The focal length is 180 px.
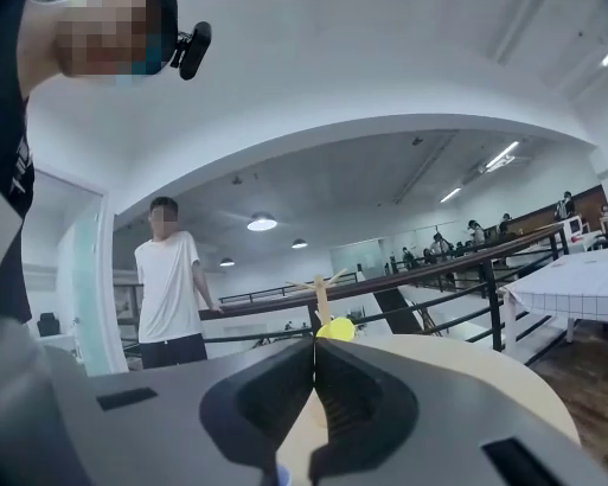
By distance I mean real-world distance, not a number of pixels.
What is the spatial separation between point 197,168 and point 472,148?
5376 mm

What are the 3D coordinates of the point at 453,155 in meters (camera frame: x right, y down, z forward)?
(3.578, -2.176, 3.278)

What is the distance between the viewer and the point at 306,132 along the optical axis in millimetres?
1195

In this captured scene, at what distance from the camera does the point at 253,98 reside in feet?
4.26

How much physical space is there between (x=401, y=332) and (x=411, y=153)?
12.783 feet

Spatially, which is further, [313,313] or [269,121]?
[269,121]

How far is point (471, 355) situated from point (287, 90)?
6.435 feet

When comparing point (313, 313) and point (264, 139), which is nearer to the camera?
point (313, 313)

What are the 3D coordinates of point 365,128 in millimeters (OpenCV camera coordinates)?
(463, -894, 1208)

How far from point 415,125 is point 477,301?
9.167 feet

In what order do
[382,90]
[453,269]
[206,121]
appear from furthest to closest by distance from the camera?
[206,121]
[382,90]
[453,269]

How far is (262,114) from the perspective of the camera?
126.4 centimetres

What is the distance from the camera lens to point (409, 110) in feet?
3.53

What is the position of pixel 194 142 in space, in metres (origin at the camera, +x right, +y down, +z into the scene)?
(-0.967, -0.880, 1.350)

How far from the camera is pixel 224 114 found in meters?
1.33

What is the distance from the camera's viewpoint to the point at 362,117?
3.684ft

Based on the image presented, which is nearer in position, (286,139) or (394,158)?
(286,139)

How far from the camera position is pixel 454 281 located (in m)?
2.83

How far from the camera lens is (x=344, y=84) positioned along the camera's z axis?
119.3 cm

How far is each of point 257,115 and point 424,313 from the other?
16.557 ft

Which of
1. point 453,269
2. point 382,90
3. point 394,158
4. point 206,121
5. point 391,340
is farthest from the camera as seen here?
point 394,158

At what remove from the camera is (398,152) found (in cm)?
333.8

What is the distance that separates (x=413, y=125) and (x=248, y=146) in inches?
52.50
